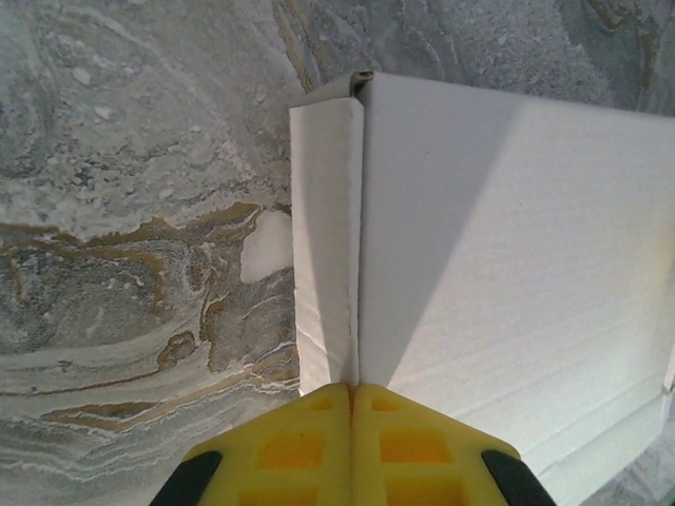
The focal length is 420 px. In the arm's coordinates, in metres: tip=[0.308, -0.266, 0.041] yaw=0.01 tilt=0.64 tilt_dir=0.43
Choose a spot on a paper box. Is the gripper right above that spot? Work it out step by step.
Paper box: pixel (483, 232)
Where the gripper would land: (303, 371)
Error right in the picture ≈ 0.042 m
Error up in the picture ≈ 0.037 m
Picture right, in the arm's axes = (cos(yaw), sin(yaw)) = (cos(0.01), sin(0.01)) = (1.000, 0.010)
Picture up, in the arm's axes = (-sin(yaw), cos(yaw)) = (-0.010, 1.000)
Move = error right × picture right + error up × picture up = 0.042 × (1.000, 0.010) + 0.037 × (-0.010, 1.000) = (0.042, 0.037) m
Goal = tip + move = (0.308, -0.266) + (0.042, 0.037) = (0.350, -0.229) m
Length of the move = √(0.042² + 0.037²) = 0.056 m
Lined up (within 0.02 m)? 0.056 ≥ 0.02, so no
